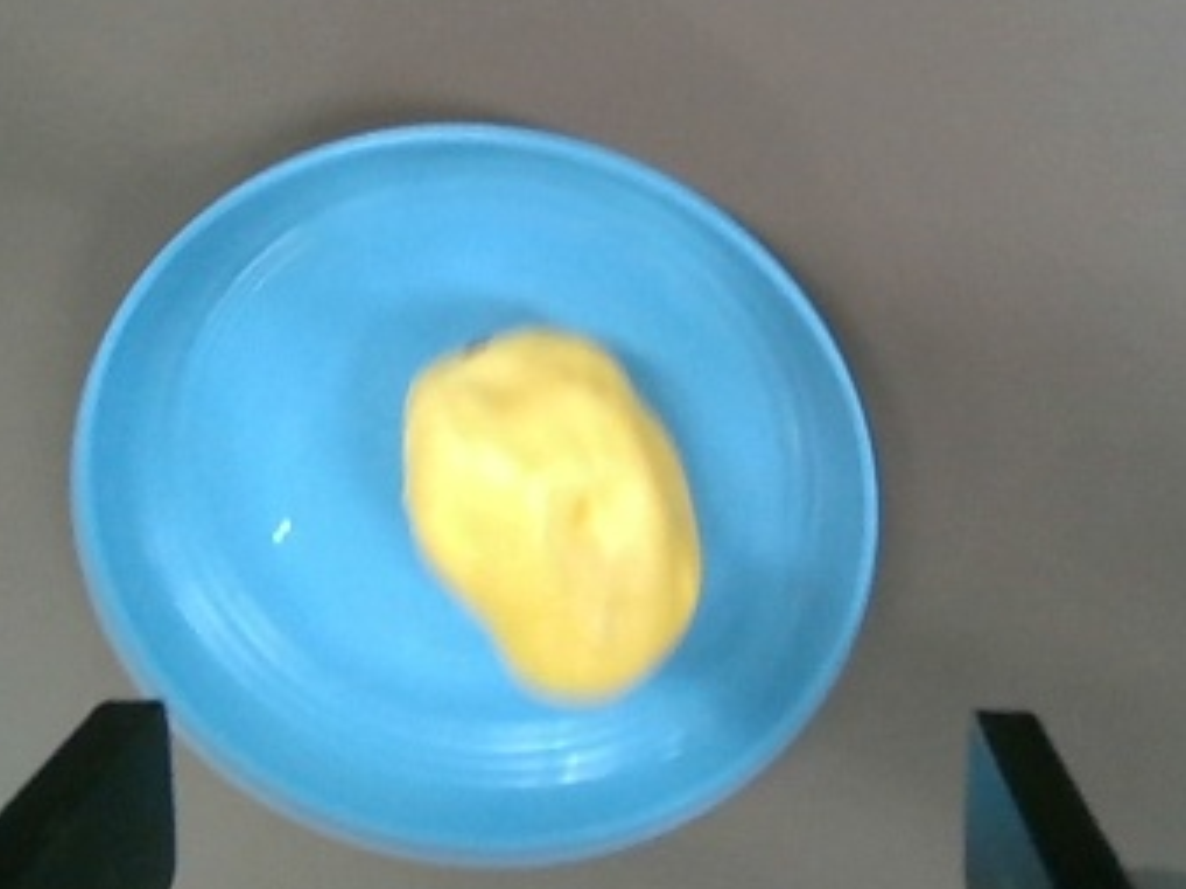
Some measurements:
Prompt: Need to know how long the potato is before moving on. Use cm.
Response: 8.7 cm

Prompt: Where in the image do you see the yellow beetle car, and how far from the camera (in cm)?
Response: no yellow beetle car in view

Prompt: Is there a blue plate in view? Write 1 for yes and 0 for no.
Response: 1

